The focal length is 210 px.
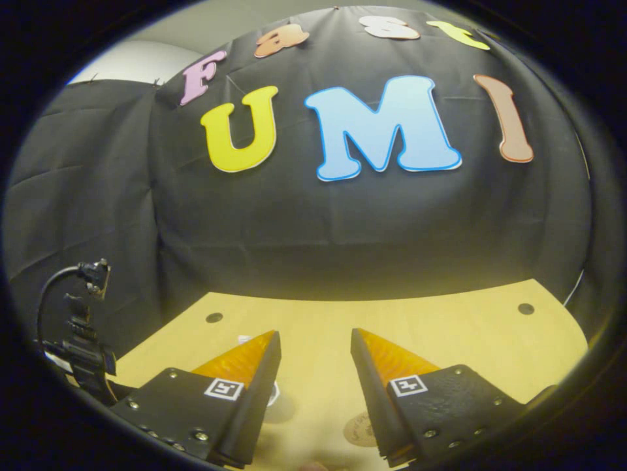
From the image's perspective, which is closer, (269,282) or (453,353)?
(453,353)

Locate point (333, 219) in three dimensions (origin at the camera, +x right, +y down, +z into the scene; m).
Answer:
(0.054, -0.049, 0.561)

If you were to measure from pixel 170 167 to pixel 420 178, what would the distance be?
93.6 cm

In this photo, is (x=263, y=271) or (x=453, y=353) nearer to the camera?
(x=453, y=353)

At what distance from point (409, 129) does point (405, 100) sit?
99 millimetres

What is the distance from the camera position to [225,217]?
680 mm

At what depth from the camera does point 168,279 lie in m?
0.833

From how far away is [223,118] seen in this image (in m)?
0.598

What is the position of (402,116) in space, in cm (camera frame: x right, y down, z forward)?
(21.8, -33.5, 40.5)

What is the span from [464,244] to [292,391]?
53.2 centimetres

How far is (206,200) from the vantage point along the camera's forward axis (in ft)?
2.260

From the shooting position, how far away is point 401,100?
39.0 centimetres

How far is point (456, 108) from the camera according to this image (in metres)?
0.329

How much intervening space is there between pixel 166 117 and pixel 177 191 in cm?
49.5

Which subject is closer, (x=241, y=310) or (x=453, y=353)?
(x=453, y=353)

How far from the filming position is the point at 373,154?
18.64 inches

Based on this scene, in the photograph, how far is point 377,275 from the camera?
1.775ft

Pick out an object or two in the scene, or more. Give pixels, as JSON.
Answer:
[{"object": "coaster", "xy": [359, 430]}]
